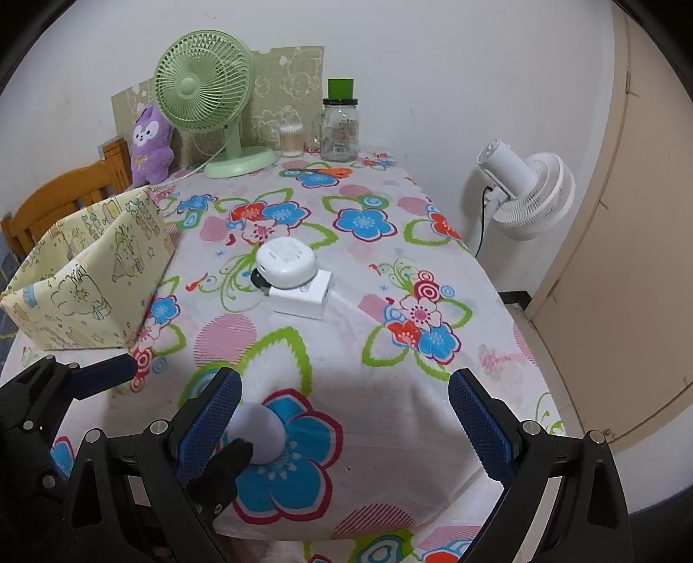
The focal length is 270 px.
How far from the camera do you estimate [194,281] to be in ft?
0.825

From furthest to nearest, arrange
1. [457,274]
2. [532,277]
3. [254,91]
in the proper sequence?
1. [532,277]
2. [254,91]
3. [457,274]

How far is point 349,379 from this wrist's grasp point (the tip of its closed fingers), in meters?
0.060

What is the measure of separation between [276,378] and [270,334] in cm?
4.1

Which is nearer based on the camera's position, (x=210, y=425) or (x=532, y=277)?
(x=210, y=425)

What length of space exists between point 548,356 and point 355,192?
1235 mm

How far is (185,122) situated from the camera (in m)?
0.353

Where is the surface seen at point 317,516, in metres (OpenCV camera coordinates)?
(-0.016, 0.130, 0.118)

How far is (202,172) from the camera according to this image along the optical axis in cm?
50.6

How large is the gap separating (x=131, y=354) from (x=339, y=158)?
50.1 cm

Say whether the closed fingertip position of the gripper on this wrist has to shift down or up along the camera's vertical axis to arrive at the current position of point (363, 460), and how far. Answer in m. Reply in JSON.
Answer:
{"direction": "down", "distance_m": 0.066}

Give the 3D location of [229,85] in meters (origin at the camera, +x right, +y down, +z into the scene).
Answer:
(-0.190, -0.349, 0.306)

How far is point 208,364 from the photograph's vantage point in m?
0.187

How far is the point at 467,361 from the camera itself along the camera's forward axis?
19.5cm

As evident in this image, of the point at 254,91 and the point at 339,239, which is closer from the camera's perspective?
the point at 339,239

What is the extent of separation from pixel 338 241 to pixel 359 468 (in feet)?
0.771

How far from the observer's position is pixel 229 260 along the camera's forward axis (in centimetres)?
27.5

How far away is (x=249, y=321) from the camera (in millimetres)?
217

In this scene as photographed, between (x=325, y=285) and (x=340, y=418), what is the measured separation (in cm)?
10.5

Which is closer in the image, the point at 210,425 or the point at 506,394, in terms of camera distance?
the point at 210,425

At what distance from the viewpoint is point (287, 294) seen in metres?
0.209

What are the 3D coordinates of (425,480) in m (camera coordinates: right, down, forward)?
(0.051, 0.116, 0.133)

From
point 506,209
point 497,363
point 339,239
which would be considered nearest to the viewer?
point 497,363

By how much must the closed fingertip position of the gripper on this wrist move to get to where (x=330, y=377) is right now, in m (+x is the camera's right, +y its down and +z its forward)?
(-0.011, 0.022, 0.057)

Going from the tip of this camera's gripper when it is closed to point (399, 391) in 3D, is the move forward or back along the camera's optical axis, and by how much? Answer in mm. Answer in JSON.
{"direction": "forward", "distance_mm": 49}

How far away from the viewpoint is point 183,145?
527 mm

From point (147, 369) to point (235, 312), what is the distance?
0.323ft
